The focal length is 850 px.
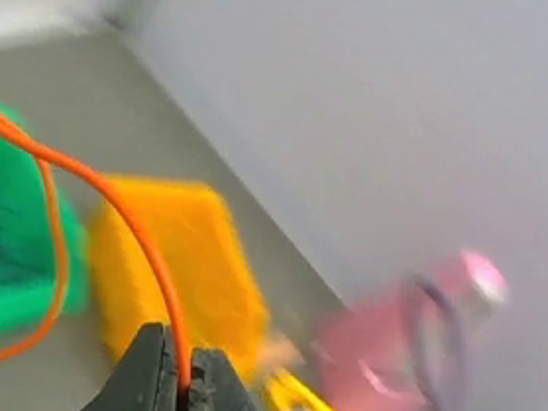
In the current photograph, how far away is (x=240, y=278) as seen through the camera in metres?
0.759

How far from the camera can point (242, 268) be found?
76.5 cm

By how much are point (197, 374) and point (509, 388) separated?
2.816 ft

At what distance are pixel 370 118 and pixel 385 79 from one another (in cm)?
4.6

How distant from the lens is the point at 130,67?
98.9 centimetres

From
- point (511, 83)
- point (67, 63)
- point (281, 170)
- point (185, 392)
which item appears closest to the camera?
point (185, 392)

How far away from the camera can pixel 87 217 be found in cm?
80.3

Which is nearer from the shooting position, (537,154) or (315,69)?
(537,154)

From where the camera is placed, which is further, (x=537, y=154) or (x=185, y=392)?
(x=537, y=154)

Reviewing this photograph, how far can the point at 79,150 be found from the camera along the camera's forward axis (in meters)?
0.853

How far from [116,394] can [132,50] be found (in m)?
0.946

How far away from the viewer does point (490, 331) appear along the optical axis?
911 millimetres

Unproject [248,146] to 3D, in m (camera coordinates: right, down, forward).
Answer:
(-0.033, -0.069, 1.013)

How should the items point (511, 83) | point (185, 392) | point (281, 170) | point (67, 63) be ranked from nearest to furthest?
point (185, 392)
point (511, 83)
point (67, 63)
point (281, 170)

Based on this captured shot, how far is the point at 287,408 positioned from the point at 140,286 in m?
0.197

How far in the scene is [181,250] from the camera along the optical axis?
809mm

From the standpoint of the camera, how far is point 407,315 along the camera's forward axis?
782mm

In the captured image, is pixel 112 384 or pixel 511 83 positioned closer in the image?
pixel 112 384

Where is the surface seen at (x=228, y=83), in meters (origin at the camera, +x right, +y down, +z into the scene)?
(-0.055, -0.142, 1.007)

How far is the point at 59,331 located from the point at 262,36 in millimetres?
429

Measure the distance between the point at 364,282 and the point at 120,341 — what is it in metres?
0.357

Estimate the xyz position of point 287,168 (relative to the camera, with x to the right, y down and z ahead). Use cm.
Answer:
(1.3, -4.2, 99.4)

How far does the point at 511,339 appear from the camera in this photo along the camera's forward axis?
900 mm
